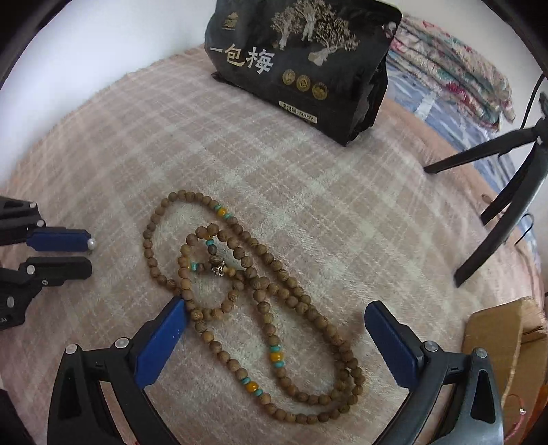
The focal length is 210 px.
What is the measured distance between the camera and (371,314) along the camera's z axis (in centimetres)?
10.0

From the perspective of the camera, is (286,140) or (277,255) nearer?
(277,255)

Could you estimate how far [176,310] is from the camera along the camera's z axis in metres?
0.092

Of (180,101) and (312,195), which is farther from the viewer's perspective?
(180,101)

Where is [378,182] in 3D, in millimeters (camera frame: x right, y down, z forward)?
(90, -48, 163)

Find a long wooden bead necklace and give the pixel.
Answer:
(247, 301)

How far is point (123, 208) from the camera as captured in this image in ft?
0.413

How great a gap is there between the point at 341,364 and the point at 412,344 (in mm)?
48

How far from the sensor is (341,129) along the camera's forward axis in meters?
0.166

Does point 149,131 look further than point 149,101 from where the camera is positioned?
No

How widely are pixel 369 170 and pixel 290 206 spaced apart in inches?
3.46

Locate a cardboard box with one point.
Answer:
(496, 342)

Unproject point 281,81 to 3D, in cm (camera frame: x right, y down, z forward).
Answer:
(0.6, -15.7, 16.8)

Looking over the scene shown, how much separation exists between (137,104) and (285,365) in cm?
31.1

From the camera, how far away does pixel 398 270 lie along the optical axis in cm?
12.9

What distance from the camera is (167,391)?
0.082 meters

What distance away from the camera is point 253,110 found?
0.620 feet

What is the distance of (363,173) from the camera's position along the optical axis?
165mm

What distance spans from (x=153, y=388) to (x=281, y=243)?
0.388ft
